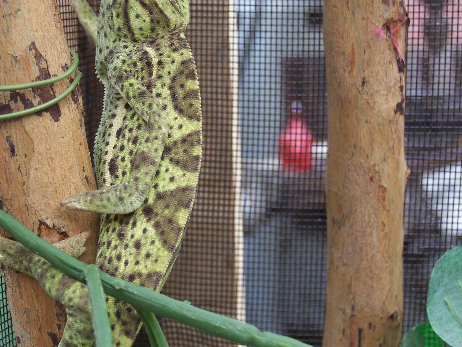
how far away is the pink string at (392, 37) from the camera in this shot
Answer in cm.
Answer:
31.9
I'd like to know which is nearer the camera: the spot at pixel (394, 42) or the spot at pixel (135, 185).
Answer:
spot at pixel (135, 185)
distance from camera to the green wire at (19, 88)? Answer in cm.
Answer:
22.9
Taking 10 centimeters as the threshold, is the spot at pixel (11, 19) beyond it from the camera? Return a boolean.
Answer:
True
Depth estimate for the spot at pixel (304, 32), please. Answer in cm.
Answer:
46.6
